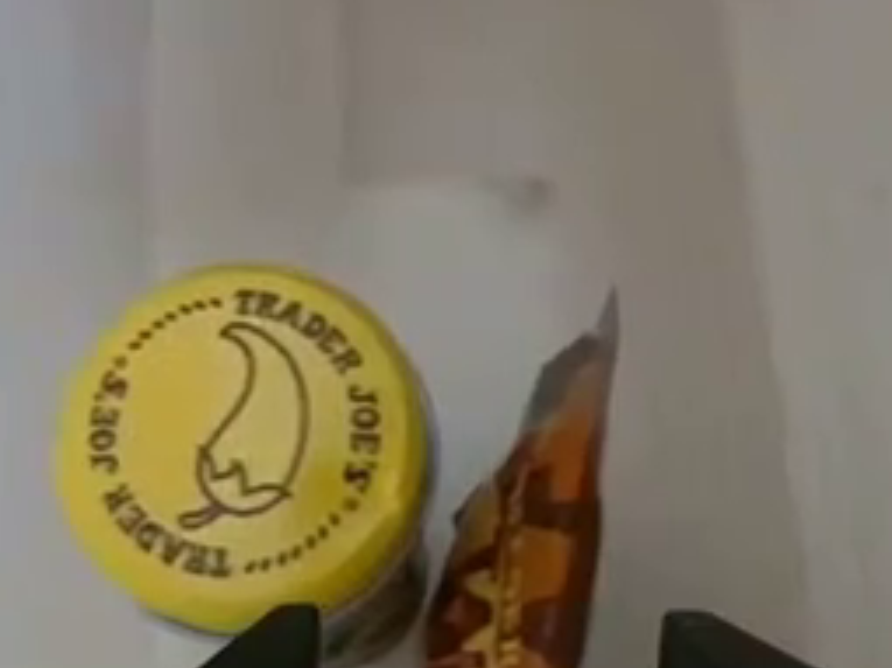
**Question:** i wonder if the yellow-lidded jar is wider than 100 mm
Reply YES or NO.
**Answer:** NO

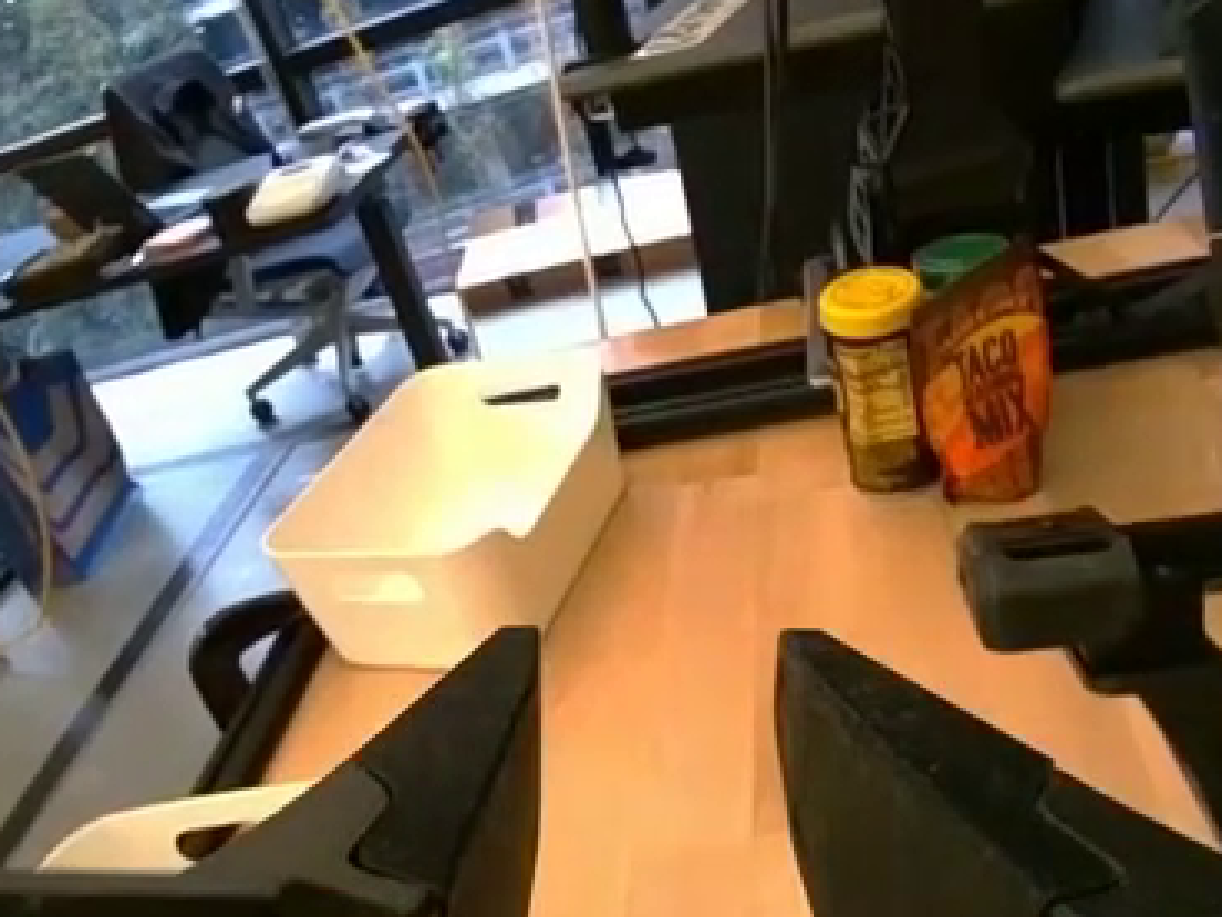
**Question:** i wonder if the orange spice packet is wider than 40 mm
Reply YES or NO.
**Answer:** YES

